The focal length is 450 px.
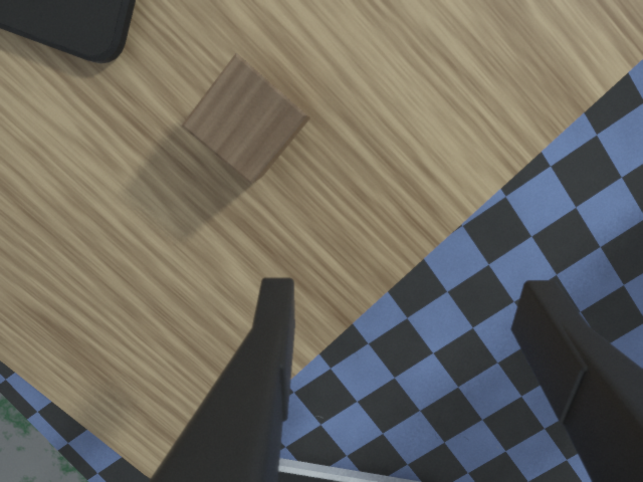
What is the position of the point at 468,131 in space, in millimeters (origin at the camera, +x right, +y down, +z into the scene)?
(61, -45, 188)

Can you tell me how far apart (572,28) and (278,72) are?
116 millimetres

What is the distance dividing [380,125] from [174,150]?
87 mm

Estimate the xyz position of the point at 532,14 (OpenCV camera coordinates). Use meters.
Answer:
(0.082, -0.088, 0.177)

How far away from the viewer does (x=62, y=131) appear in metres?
0.190

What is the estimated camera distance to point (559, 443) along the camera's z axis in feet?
0.728

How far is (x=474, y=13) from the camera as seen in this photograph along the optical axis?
0.581ft

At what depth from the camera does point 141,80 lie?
0.185 meters

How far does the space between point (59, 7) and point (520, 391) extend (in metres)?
0.254

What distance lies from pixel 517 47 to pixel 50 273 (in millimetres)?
221

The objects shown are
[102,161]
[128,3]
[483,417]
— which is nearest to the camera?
[128,3]

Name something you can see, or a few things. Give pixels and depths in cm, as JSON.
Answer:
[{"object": "block", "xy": [245, 119], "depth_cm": 15.7}]

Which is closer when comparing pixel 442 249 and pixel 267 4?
pixel 267 4

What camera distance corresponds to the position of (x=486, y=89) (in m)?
0.184

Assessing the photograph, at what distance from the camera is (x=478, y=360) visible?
0.697 feet

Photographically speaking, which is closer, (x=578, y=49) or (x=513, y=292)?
(x=578, y=49)

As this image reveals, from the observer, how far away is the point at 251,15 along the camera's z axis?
0.179m

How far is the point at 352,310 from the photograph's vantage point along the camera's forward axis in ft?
0.679
